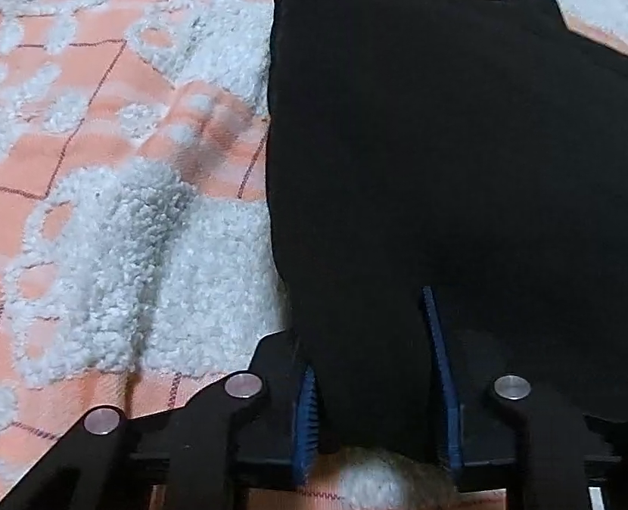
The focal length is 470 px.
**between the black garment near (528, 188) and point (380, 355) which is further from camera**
black garment near (528, 188)

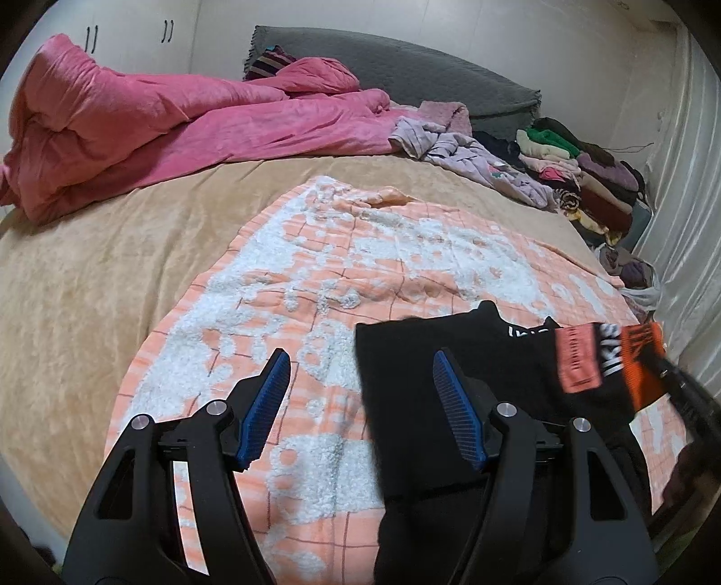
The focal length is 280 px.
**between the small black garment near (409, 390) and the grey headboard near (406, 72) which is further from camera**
grey headboard

